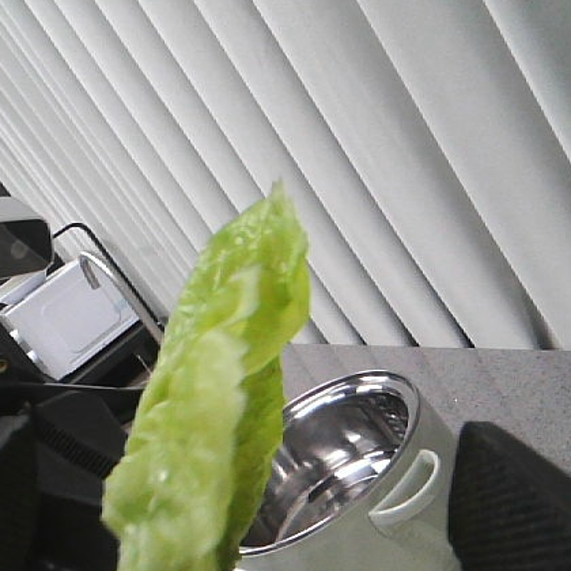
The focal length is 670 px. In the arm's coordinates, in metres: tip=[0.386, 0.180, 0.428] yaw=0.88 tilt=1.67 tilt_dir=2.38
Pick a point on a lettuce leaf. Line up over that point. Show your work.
Lettuce leaf: pixel (185, 487)
Going straight down, the gripper lands at: (251, 469)
Gap right in the image ≈ -0.011 m
Gap up in the image ≈ -0.004 m
Image right, in the arm's axes = (cos(yaw), sin(yaw)) = (cos(0.88), sin(0.88)) = (0.637, 0.771)
Image up, in the arm's axes = (-sin(yaw), cos(yaw)) = (-0.771, 0.637)
Move = gap right · image right + gap up · image up = -0.011 · (0.637, 0.771) + (-0.004) · (-0.771, 0.637) = (-0.004, -0.011) m
Goal = tip + move = (0.386, 0.180) + (-0.004, -0.011) = (0.382, 0.169) m
Distance to move = √((-0.004)² + (-0.011)²) = 0.012 m
Lined up already (within 0.02 m)? 0.012 < 0.02, so yes
